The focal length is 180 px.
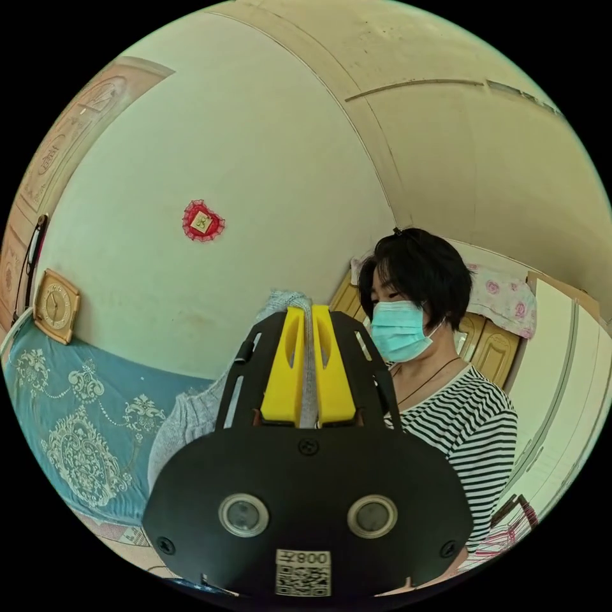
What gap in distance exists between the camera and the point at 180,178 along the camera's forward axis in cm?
84.0

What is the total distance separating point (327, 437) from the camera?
0.163 ft

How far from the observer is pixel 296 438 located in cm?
4.9

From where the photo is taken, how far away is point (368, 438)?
0.048m
